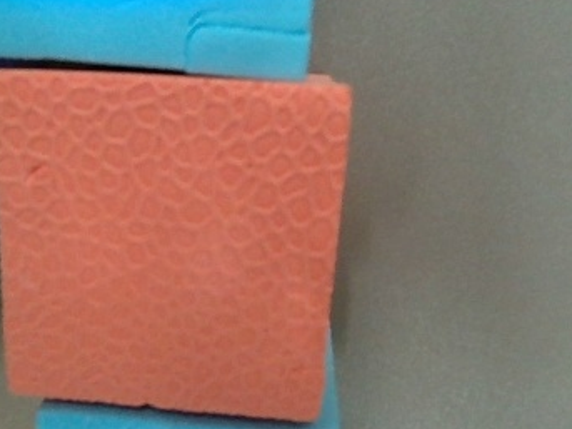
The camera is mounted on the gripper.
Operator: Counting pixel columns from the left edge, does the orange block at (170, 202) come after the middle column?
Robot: No
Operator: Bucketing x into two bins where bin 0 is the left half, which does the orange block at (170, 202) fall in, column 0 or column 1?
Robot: Column 0
